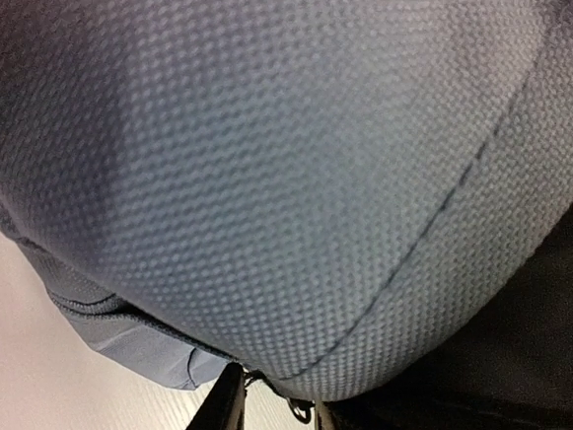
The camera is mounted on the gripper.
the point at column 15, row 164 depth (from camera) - 5.1 cm
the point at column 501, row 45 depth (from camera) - 4.8 cm
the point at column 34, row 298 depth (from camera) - 19.0 cm
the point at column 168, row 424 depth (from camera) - 20.5 cm
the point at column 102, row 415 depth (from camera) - 18.4 cm
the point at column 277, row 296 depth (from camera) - 5.7 cm
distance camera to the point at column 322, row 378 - 6.2 cm
